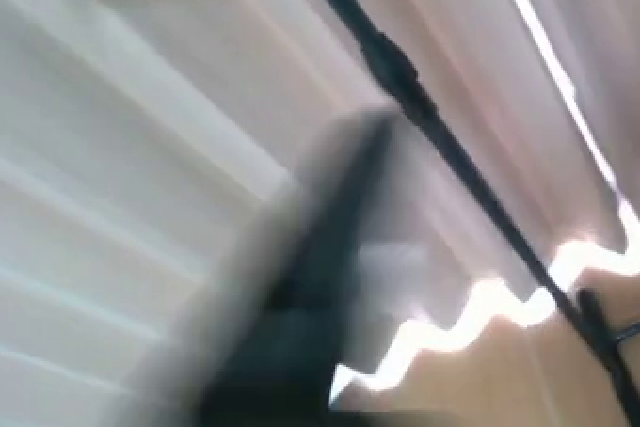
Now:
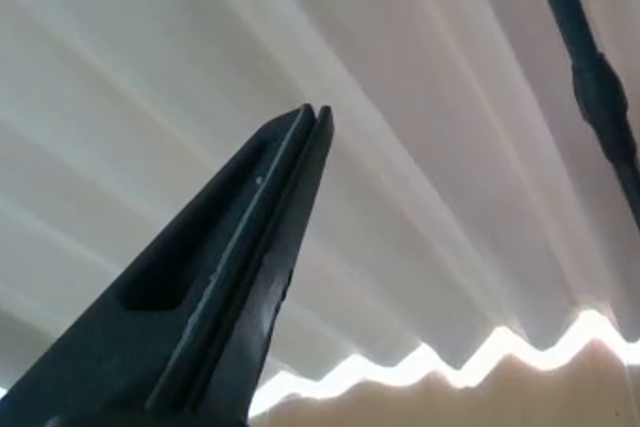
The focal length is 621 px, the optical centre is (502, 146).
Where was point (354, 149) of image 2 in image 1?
[223, 169]
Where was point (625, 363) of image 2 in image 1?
[524, 327]
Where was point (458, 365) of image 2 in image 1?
[373, 363]
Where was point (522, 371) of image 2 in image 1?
[433, 355]
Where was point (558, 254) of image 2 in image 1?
[441, 236]
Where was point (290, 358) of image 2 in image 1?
hidden
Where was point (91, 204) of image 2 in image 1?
out of view
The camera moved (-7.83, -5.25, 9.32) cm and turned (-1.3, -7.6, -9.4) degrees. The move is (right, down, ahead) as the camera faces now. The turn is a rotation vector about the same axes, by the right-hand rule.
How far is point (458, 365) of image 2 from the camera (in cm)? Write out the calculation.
Same point in image 1: (373, 363)
Lens distortion: small
Corrected for the turn = (373, 363) rotated by (1.3, 7.6, 9.4) degrees = (426, 326)
Disparity in y = 326 - 365 = -39 px
Pixels from centre = 326 - 146 = 180 px
Depth = (focal length * move down - pixels from centre * move ahead) / disparity = (621 * (-5.25) - 180 * 9.32) / (-39) = (-3260.25 - 1677.6) / (-39) = -4937.85 / (-39) = 126.6 cm
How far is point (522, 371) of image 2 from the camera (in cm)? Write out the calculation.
Same point in image 1: (433, 355)
Lens distortion: small
Corrected for the turn = (433, 355) rotated by (1.3, 7.6, 9.4) degrees = (484, 330)
Disparity in y = 330 - 371 = -41 px
Pixels from centre = 330 - 146 = 184 px
Depth = (focal length * move down - pixels from centre * move ahead) / disparity = (621 * (-5.25) - 184 * 9.32) / (-41) = (-3260.25 - 1714.88) / (-41) = -4975.13 / (-41) = 121.3 cm
